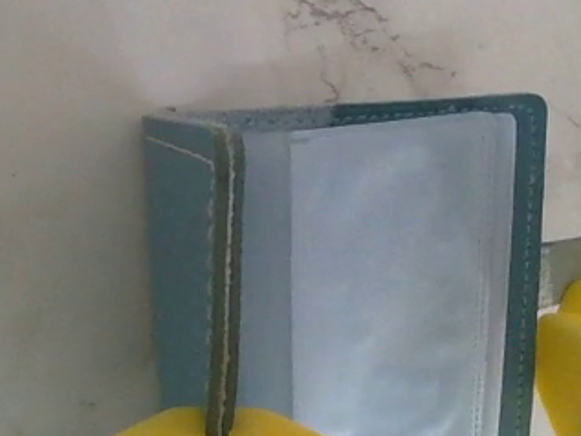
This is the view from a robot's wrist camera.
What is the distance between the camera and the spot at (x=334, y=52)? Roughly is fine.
Roughly 16cm
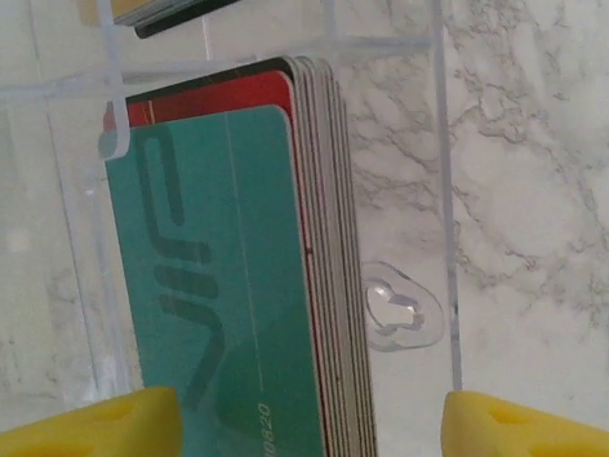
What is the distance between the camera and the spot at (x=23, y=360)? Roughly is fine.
Roughly 14cm
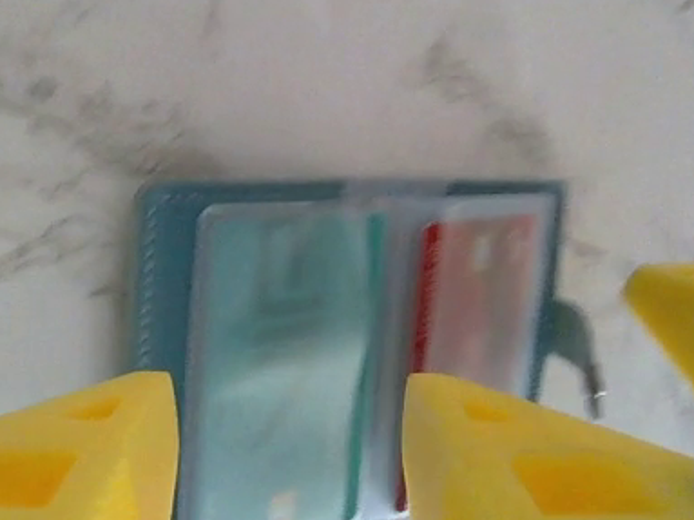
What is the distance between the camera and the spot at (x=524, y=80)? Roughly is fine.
Roughly 23cm
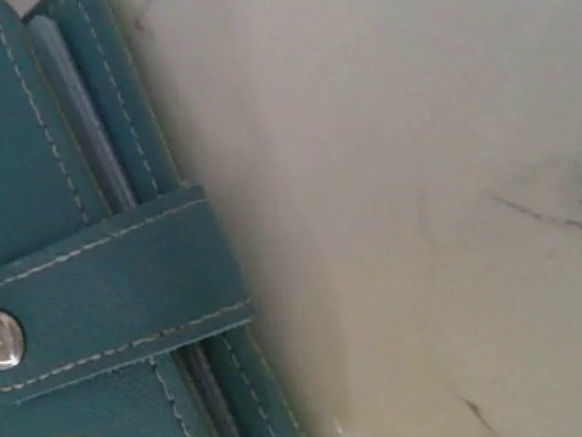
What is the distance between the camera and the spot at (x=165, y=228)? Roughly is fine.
Roughly 10cm
